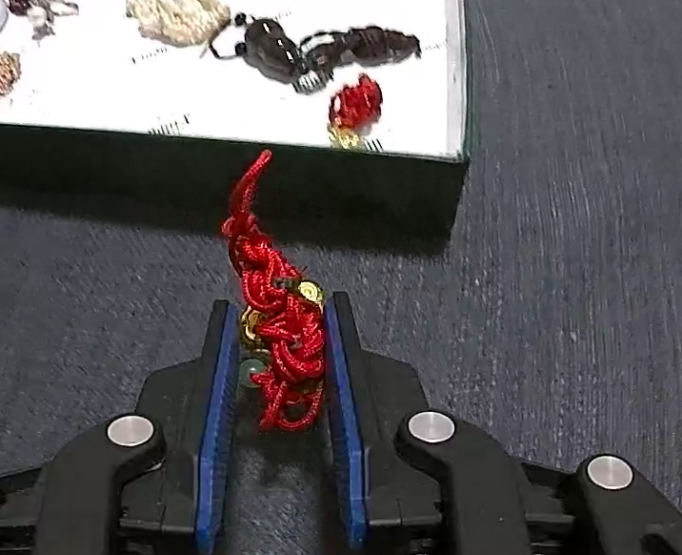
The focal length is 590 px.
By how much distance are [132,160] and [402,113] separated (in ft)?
0.321

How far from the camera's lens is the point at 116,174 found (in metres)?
0.176

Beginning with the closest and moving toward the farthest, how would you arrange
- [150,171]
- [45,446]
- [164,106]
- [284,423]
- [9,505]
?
[9,505]
[284,423]
[45,446]
[150,171]
[164,106]

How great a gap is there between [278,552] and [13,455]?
3.10 inches

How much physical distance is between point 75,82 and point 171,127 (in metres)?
0.059

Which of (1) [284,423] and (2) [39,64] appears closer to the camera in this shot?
(1) [284,423]

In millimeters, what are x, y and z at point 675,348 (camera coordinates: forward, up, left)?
(158, -26, -102)

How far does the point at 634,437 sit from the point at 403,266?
0.284 feet

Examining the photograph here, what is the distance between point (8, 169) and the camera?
0.602 feet

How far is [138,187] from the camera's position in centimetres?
18.1

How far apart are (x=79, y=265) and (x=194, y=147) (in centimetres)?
5.8

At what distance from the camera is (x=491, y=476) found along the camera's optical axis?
7.5 centimetres

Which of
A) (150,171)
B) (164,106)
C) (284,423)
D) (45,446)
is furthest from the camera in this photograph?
(164,106)

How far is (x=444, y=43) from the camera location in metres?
0.228

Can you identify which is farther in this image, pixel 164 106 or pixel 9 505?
pixel 164 106

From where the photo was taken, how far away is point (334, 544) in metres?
0.135

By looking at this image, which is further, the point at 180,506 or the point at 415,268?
the point at 415,268

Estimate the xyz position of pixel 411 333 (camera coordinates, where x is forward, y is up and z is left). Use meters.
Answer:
(0.165, -0.016, -0.020)

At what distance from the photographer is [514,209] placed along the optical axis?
18.7 centimetres

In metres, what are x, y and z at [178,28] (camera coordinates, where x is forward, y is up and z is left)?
(0.230, 0.107, 0.070)

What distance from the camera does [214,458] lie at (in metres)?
0.080

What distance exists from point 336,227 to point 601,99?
0.413 feet

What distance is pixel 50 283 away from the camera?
17.3 cm
